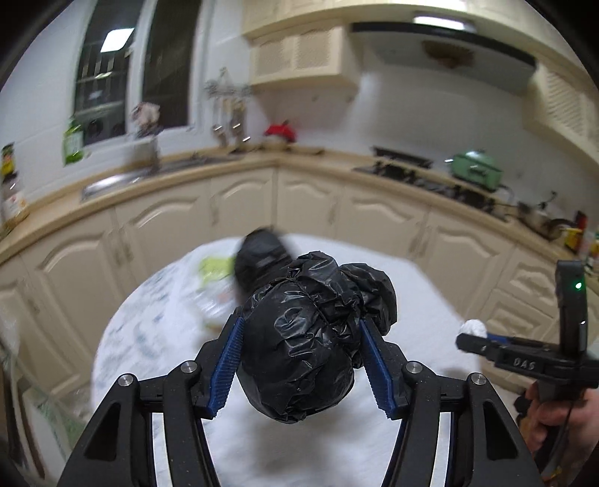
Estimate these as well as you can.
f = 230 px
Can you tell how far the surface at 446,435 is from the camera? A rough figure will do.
0.18m.
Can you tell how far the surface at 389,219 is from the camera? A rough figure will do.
0.95m.
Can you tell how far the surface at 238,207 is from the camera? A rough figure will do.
1.06m.
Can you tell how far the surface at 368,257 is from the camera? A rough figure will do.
0.52m.
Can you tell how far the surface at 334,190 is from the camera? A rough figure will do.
1.05m.
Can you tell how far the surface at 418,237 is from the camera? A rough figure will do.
0.90m.
